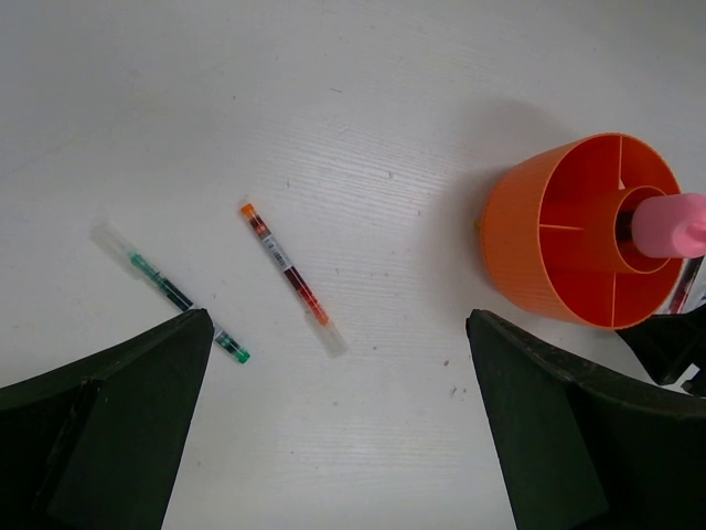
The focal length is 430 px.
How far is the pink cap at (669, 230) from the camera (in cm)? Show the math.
Actual size ≈ 3.9 cm
Endpoints: (669, 195), (669, 257)
Size in pixels = 257 - 195 = 62 px
Distance from the camera = focal length × actual size / size in pixels = 430 × 3.9 / 62 = 27.0 cm
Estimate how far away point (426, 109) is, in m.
0.376
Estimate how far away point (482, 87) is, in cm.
39.3
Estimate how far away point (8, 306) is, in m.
0.288
